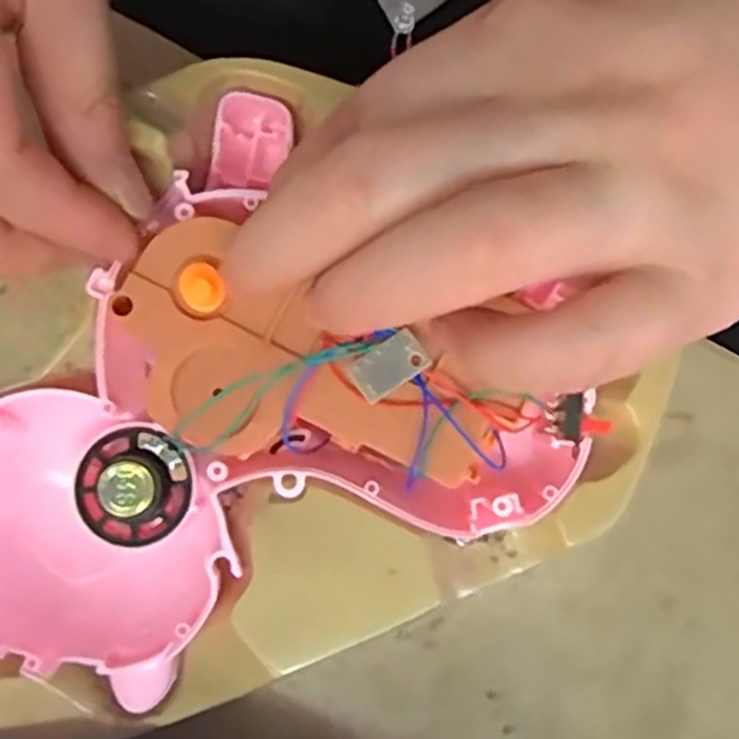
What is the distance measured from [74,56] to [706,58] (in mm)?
123

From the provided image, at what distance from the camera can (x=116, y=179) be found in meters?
0.18

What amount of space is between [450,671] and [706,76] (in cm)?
17.2

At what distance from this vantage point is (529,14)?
13.5 centimetres

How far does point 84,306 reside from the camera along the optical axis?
0.19 m

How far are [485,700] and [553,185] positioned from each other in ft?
0.53

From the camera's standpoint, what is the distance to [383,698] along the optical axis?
0.756 ft

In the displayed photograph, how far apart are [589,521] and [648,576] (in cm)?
6.2

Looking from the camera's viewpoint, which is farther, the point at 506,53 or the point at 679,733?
the point at 679,733

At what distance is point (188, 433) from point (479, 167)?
91 mm

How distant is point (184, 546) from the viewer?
198 mm

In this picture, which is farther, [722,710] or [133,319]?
[722,710]

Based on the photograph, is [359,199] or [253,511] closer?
[359,199]

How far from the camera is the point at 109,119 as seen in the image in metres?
0.17

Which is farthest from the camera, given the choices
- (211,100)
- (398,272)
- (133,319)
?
(211,100)

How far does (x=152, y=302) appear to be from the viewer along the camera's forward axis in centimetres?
17.6

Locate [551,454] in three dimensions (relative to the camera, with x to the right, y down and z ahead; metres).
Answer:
(0.043, 0.020, 0.187)

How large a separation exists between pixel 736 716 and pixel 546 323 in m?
0.16

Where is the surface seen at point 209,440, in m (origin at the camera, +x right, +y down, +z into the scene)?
(-0.036, 0.016, 0.178)

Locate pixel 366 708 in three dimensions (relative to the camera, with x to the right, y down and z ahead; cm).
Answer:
(-0.1, 9.8, 23.0)

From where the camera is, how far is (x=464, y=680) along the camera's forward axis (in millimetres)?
230

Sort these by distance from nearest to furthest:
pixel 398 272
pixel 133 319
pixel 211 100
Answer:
pixel 398 272
pixel 133 319
pixel 211 100

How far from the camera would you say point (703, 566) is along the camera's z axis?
23.1 cm
